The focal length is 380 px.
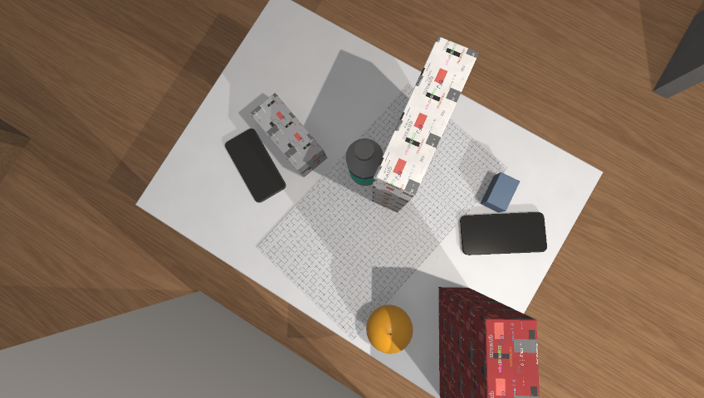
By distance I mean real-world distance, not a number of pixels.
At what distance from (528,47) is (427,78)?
4.141ft

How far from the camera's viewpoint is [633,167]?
1407 millimetres

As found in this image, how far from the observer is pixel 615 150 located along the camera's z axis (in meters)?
1.42

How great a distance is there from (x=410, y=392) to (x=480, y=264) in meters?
0.86

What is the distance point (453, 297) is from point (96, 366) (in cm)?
70.9

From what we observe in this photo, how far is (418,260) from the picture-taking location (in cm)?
71.9

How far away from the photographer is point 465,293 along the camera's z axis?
2.083 feet

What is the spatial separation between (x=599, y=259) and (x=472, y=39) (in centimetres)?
95.3

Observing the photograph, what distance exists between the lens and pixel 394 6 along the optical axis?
152.0 cm

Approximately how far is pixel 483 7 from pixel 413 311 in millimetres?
1316

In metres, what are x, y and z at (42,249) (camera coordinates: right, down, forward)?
(-1.204, 0.199, 1.478)

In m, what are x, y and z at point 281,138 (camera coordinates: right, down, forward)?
(-0.128, -0.110, 0.683)

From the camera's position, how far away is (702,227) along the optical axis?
1373 millimetres

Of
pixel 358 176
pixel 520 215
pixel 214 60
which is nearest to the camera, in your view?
pixel 358 176

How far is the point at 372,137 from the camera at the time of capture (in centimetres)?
74.9

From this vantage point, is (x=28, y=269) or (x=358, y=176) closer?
(x=358, y=176)

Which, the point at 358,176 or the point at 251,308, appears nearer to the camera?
the point at 358,176

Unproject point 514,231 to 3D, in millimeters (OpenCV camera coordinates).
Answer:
(303, 61, 709)

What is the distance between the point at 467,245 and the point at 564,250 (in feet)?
2.90

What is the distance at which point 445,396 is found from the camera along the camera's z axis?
641 mm

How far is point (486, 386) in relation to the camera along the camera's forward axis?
42.0 cm

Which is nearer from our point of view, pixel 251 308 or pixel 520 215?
pixel 520 215

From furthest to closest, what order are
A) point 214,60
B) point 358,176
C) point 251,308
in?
point 214,60, point 251,308, point 358,176
